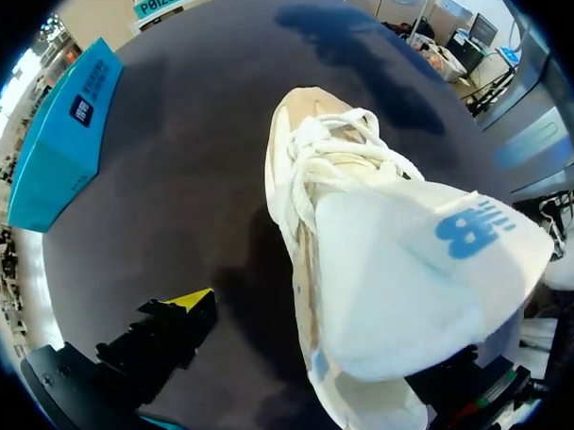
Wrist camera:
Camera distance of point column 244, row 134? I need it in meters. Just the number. 0.203
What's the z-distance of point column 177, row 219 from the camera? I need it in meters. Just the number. 0.187
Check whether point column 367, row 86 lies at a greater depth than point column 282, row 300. Yep.
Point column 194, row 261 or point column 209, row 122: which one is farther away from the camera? point column 209, row 122
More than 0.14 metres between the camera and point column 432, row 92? Yep.
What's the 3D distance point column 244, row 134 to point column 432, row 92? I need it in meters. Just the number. 0.310
